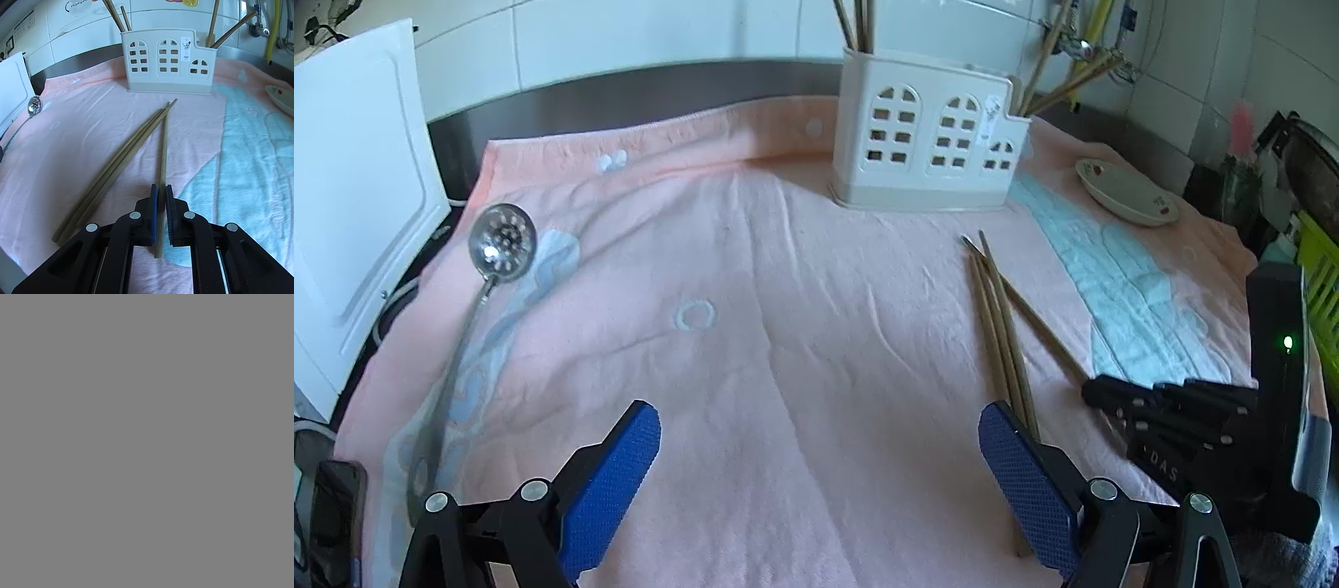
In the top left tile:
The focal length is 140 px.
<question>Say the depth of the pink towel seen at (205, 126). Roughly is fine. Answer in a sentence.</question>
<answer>Relative to the camera, the pink towel seen at (205, 126) sits at a depth of 0.19 m.</answer>
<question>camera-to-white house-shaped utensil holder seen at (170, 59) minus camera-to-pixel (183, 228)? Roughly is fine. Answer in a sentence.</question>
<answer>From the camera, the white house-shaped utensil holder seen at (170, 59) is more distant than pixel (183, 228) by 0.16 m.</answer>
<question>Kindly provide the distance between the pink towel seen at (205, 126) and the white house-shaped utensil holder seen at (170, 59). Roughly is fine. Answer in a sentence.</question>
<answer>The real-world distance between the pink towel seen at (205, 126) and the white house-shaped utensil holder seen at (170, 59) is approximately 0.15 m.</answer>
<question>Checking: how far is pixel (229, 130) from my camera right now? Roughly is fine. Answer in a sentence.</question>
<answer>From where the picture was taken, pixel (229, 130) is about 0.18 m away.</answer>
